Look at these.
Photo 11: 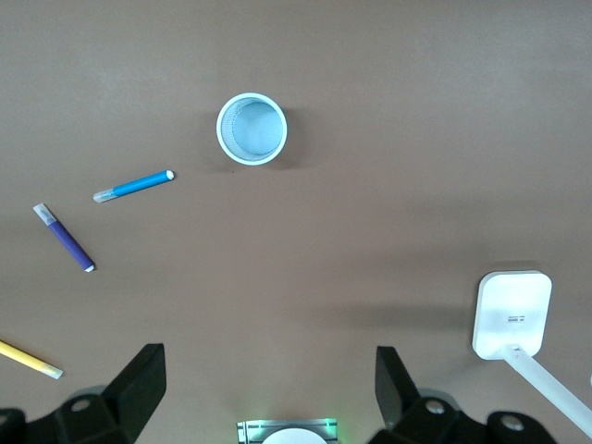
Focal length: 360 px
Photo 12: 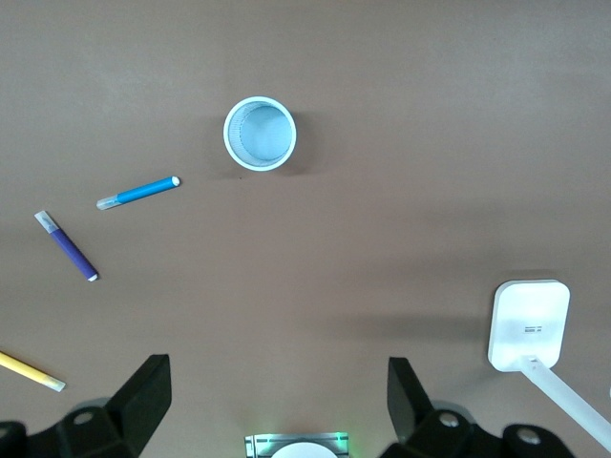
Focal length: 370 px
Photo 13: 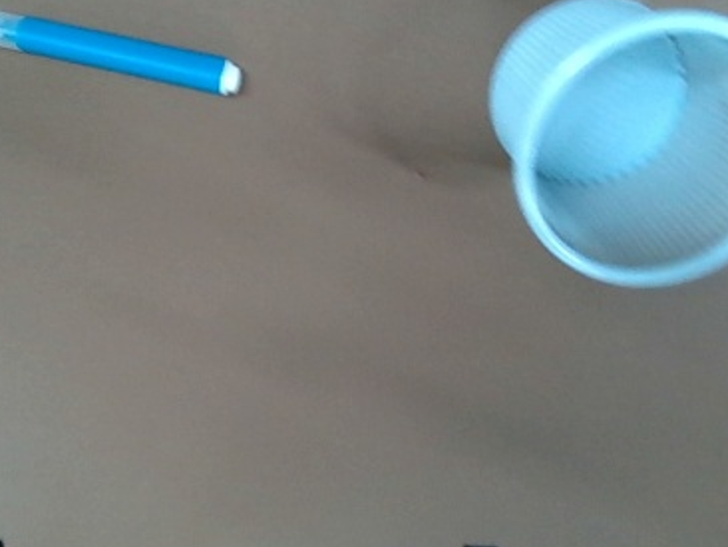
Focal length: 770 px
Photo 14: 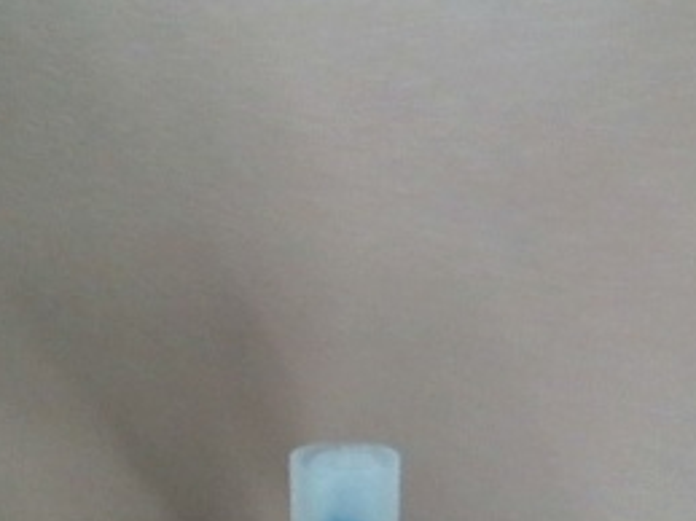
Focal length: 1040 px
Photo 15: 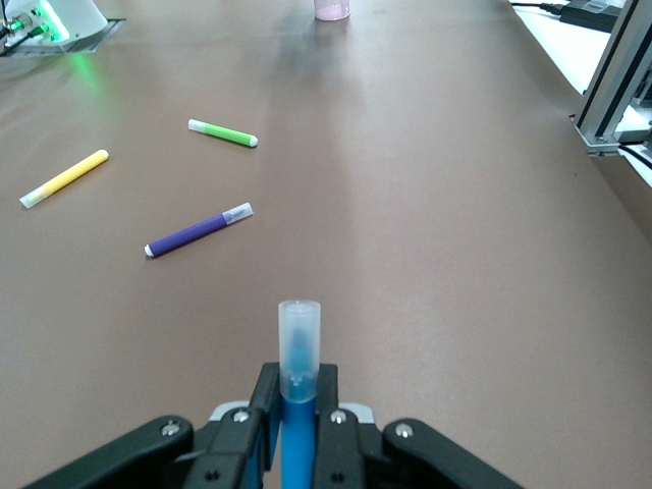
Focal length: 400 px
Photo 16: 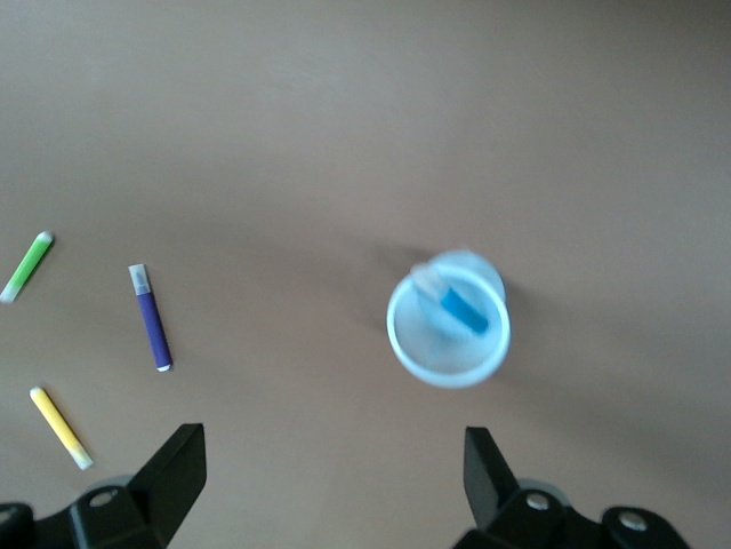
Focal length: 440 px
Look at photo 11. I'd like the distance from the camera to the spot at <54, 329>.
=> 25.3 inches, roughly.
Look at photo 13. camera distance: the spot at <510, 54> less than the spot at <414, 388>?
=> Yes.
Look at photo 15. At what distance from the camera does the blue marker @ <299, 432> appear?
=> Approximately 5.5 inches.
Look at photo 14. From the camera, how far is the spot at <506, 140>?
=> It's 7.8 inches away.
